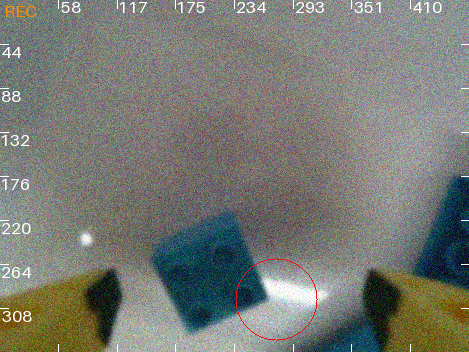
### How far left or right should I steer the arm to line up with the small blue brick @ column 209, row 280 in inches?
left 0.4

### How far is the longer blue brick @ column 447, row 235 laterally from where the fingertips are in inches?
right 3.4

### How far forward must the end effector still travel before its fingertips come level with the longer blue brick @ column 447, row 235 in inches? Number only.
1.1

